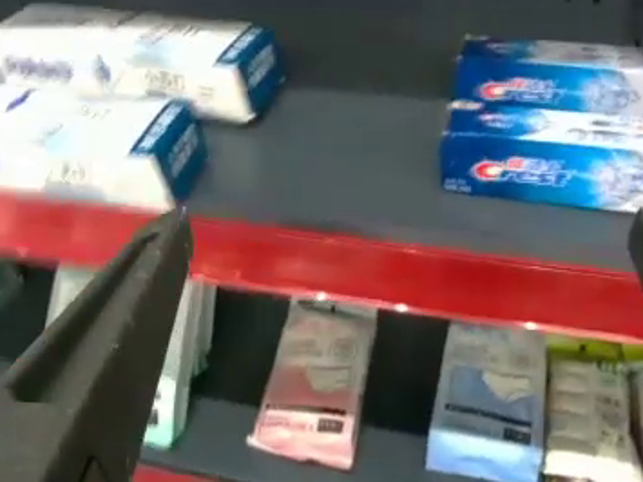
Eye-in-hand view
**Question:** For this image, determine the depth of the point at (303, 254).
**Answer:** 0.334 meters.

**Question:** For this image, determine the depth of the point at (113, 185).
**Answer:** 0.341 meters.

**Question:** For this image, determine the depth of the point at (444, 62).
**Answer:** 0.463 meters.

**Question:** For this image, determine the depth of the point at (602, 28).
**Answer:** 0.503 meters.

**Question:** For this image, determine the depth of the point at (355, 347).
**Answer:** 0.732 meters.

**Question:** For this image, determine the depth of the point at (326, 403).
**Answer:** 0.687 meters.

